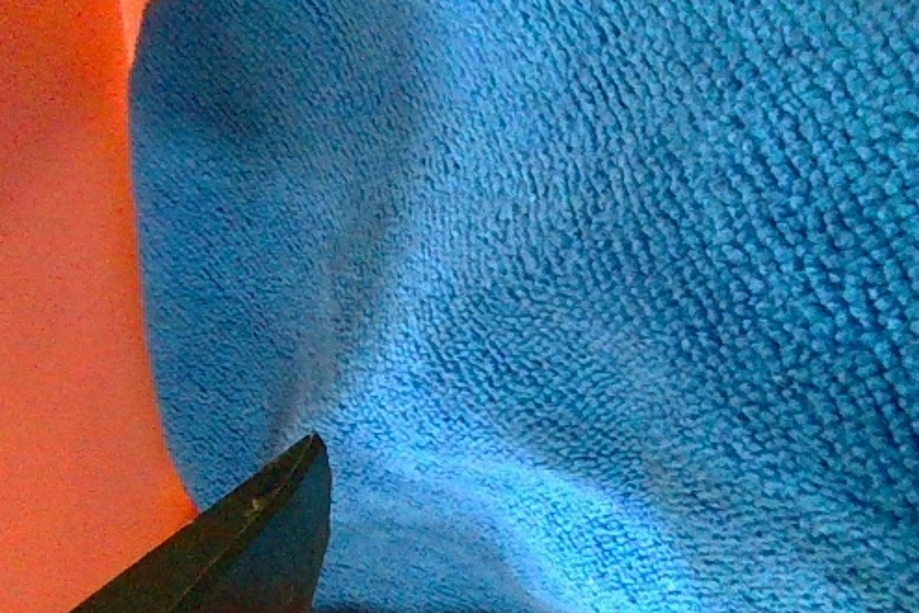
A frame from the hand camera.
L/R offset from the fingertips to the blue towel at pixel [713, 249] (cm) = 0.7 right
Vertical fingertip aim correction toward the blue towel at pixel [713, 249] (wrist cam) = up
